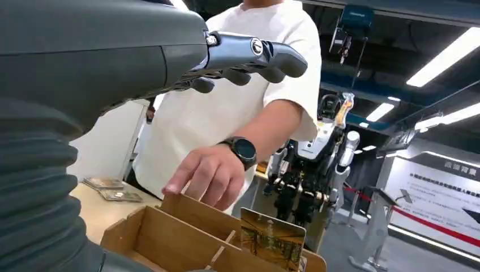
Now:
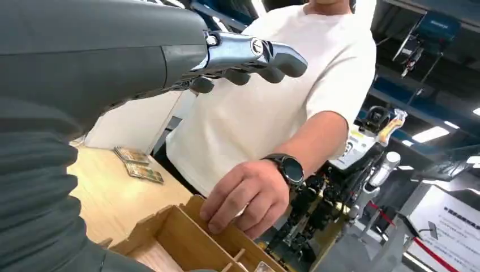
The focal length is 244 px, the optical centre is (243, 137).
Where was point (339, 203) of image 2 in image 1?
[318, 193]
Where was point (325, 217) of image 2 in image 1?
[310, 208]
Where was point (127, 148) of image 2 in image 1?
[97, 178]
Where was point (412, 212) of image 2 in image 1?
[385, 185]
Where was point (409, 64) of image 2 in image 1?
[343, 52]
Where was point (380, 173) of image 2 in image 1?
[346, 153]
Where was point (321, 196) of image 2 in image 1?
[301, 190]
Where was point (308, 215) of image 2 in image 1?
[293, 212]
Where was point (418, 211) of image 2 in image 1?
[390, 182]
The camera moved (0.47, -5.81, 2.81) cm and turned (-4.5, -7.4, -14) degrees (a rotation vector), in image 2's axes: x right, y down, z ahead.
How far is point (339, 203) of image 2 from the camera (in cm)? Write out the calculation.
In image 1: (318, 193)
Lens distortion: small
Corrected for the turn = (318, 193) rotated by (4.5, 7.4, 14) degrees = (338, 196)
Disparity in y = 196 - 203 = -7 px, too small to triangulate
Depth by eye ≈ 188.3 cm
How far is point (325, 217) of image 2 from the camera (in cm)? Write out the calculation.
In image 1: (310, 208)
Lens distortion: small
Corrected for the turn = (310, 208) rotated by (4.5, 7.4, 14) degrees = (325, 208)
Disparity in y = 208 - 217 = -9 px, too small to triangulate
Depth by eye ≈ 190.3 cm
